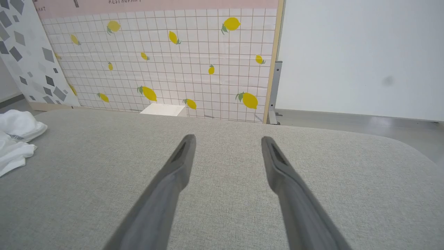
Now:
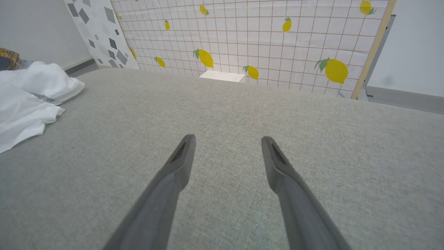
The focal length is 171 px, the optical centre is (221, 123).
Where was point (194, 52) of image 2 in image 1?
[138, 88]
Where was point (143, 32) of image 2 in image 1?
[86, 71]
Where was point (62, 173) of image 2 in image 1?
[56, 184]
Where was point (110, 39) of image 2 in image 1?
[47, 77]
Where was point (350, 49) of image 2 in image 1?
[255, 85]
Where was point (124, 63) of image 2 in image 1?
[62, 99]
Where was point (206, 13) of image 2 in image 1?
[147, 58]
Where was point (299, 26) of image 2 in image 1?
[219, 71]
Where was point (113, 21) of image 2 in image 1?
[51, 61]
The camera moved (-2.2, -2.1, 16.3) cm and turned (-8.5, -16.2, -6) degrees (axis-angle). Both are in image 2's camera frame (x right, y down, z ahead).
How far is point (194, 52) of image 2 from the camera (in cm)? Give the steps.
In image 1: (138, 88)
Lens distortion: small
Corrected for the turn = (138, 88) rotated by (8.5, 16.2, 6) degrees = (195, 59)
Shift in y = 59 - 52 = 7 px, too small to triangulate
Depth ≈ 89.2 cm
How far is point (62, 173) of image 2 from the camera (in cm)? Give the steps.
In image 1: (56, 184)
Lens distortion: too large to triangulate
Depth ≈ 16.3 cm
